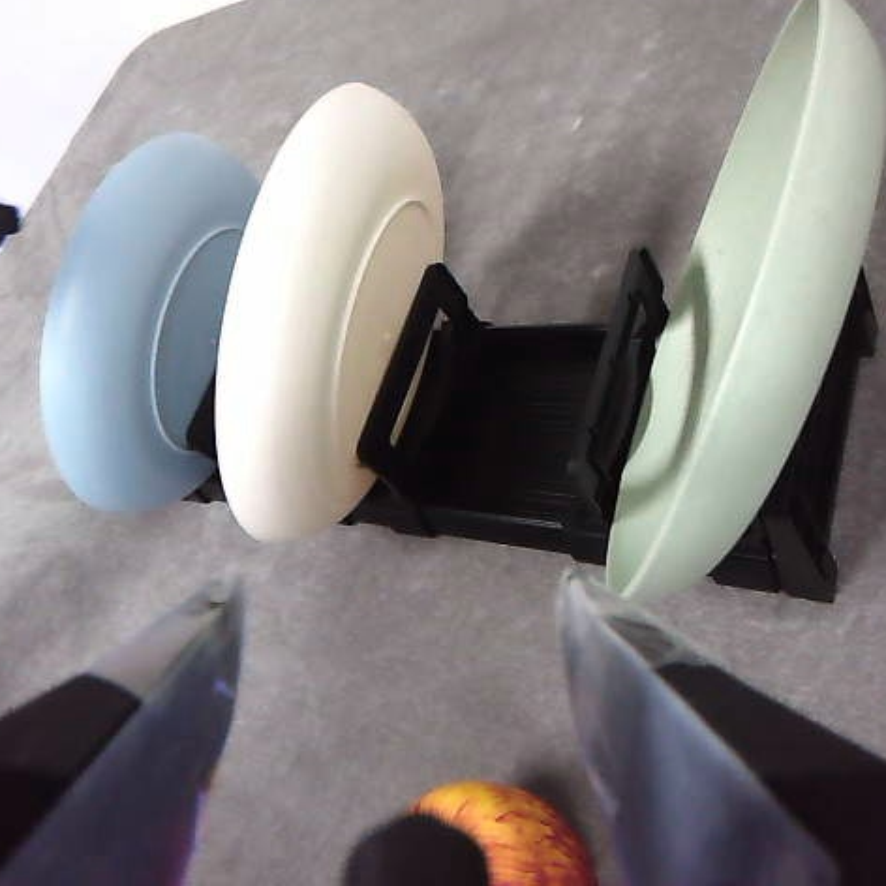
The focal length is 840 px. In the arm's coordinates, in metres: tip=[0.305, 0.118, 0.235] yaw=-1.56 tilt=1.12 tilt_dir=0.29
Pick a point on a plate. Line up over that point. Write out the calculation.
Plate: pixel (137, 299)
Spot straight below the gripper: (716, 875)
Gap right in the image: about -0.164 m
Gap up in the image: about 0.210 m
Image right, in the arm's axes = (cos(yaw), sin(yaw)) = (cos(-1.56), sin(-1.56)) = (0.011, -1.000)
Image up, in the arm's axes = (-sin(yaw), cos(yaw)) = (1.000, 0.011)
Move = gap right * image right + gap up * image up = -0.164 * (0.011, -1.000) + 0.210 * (1.000, 0.011) = (0.208, 0.166) m
New position = tip + move = (0.305, 0.118) + (0.208, 0.166) = (0.513, 0.284) m
Length of the move = sqrt(0.208^2 + 0.166^2) = 0.266 m
Already lined up (within 0.02 m)? 0.266 >= 0.02, so no
